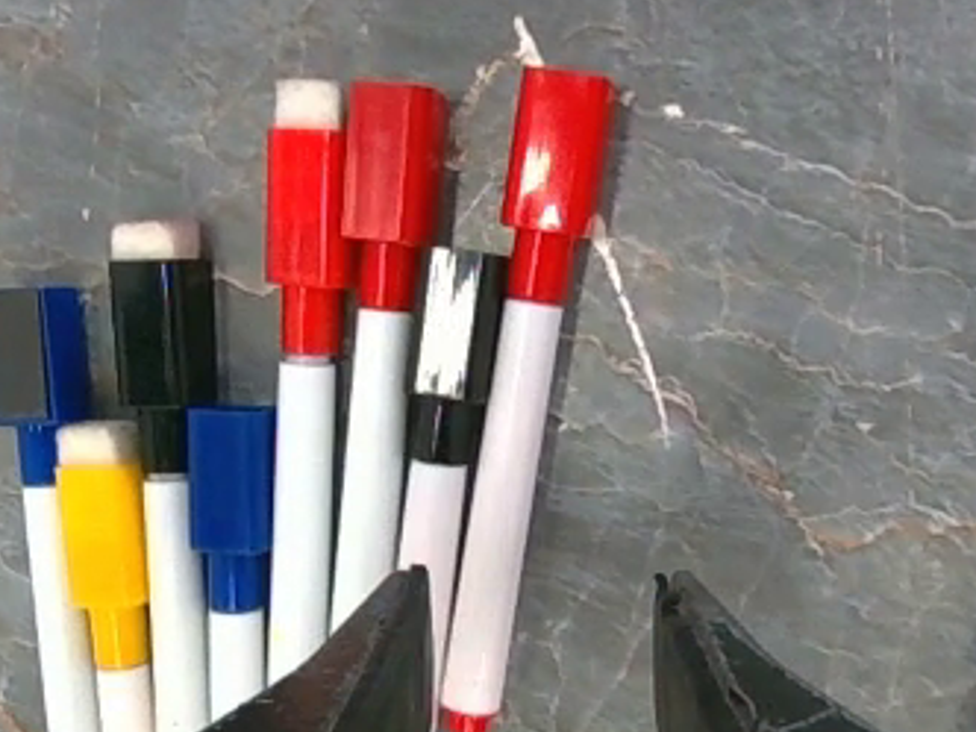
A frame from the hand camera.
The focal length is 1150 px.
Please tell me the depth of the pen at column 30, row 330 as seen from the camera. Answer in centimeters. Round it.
18 centimeters.
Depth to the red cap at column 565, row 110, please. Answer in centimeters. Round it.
17 centimeters.
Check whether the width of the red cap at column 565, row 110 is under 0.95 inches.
Yes.
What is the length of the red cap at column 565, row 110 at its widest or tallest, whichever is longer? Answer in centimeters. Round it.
3 centimeters.
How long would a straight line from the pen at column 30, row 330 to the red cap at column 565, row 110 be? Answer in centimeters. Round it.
9 centimeters.
